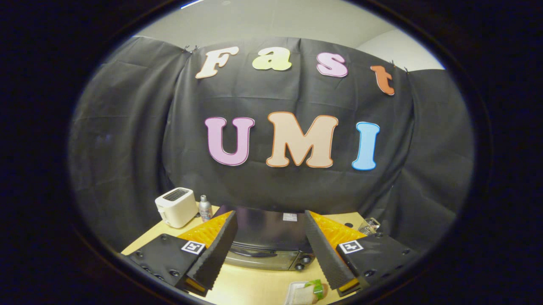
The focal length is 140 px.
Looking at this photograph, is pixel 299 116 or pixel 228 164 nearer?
pixel 299 116

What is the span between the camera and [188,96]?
694mm

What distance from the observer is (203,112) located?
0.710 m

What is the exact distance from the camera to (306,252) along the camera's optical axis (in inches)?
10.83

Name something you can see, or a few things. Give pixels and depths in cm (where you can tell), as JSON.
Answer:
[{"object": "table", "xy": [250, 288]}, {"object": "handle", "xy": [249, 254], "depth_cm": 27.4}, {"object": "small bottle", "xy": [205, 208], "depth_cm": 55.5}]

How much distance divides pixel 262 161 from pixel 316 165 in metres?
0.279

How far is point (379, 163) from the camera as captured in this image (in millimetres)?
664

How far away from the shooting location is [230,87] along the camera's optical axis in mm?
668

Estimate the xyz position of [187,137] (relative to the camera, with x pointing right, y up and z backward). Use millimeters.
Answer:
(-555, 151, -748)

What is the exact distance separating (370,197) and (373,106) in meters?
0.652

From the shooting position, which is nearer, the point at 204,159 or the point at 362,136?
the point at 362,136

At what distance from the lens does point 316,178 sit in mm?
713

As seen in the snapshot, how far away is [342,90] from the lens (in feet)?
2.017

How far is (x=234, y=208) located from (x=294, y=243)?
0.286m

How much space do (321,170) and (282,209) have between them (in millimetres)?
346

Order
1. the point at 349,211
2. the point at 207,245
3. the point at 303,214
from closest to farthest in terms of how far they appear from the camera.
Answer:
the point at 207,245 → the point at 303,214 → the point at 349,211

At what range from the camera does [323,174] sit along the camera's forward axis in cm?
70.6

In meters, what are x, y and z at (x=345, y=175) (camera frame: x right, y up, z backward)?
(0.389, -0.108, -0.696)
